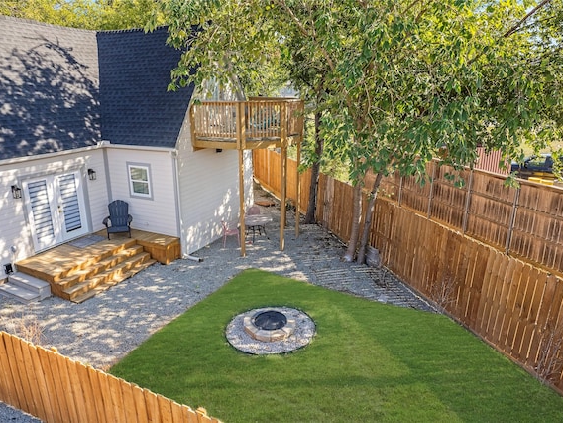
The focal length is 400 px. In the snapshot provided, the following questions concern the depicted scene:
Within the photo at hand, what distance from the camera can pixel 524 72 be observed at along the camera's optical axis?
8278 millimetres

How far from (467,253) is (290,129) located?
6.65 m

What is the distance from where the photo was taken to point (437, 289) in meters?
9.13

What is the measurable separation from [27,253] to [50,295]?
1601mm

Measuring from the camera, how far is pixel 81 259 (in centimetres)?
1051

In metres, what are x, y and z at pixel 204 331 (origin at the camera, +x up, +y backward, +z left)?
(-2.44, -8.22, 1.57)

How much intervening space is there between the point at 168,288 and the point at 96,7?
66.9ft

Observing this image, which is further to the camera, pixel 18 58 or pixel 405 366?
pixel 18 58

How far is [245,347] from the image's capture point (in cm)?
761

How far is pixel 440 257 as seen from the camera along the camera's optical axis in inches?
356

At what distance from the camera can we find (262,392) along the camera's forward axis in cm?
640

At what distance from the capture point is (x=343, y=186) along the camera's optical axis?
13360 mm

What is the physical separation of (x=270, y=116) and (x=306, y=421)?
8431 mm

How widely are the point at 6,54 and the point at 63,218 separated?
490 cm

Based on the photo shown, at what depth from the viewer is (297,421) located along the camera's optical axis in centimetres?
580

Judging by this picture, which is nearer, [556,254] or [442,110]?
[442,110]

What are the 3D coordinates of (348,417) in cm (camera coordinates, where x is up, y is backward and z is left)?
(-298, -586, -97)

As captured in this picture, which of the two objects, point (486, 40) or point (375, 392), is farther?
point (486, 40)

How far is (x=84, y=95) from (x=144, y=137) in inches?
110

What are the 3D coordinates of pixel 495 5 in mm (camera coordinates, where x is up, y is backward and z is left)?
(4892, -9687, -5078)

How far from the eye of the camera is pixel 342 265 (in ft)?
38.3

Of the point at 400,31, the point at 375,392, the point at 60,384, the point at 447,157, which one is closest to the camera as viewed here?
the point at 60,384

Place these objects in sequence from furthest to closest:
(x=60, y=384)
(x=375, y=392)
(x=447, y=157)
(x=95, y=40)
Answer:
(x=95, y=40) → (x=447, y=157) → (x=375, y=392) → (x=60, y=384)
